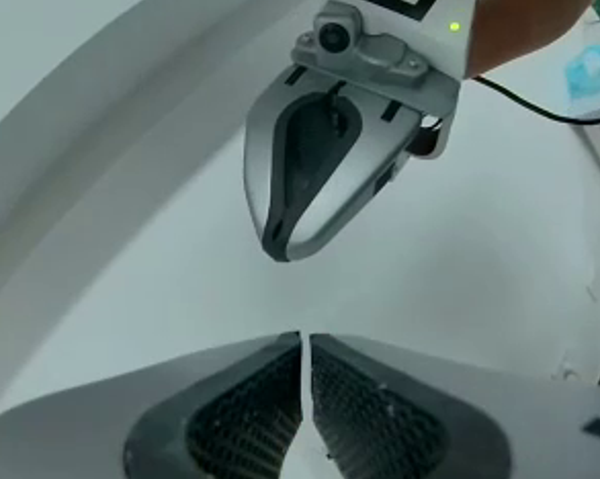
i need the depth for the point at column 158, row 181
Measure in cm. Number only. 36.7
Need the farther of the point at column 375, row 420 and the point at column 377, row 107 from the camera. point at column 377, row 107
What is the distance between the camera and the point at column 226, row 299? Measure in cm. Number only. 39.7
